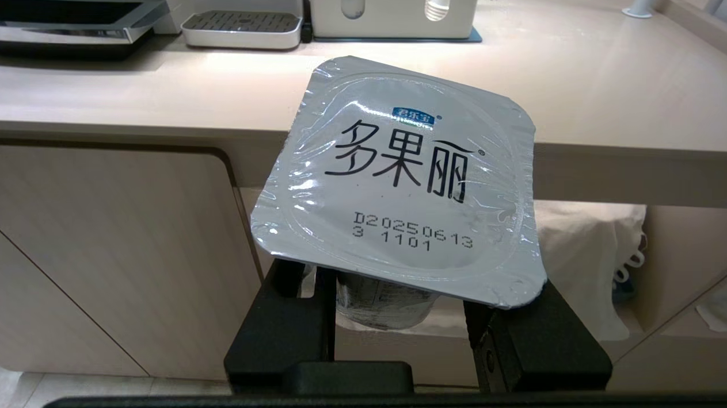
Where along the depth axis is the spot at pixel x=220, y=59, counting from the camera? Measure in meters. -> 0.576
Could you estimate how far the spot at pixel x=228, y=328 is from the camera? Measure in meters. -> 0.806
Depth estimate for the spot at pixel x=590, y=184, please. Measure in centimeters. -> 48.9
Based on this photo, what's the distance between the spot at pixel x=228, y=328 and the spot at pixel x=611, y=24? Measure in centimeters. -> 99.9
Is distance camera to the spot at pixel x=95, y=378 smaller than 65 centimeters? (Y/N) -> N
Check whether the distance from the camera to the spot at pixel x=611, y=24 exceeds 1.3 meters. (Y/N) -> N
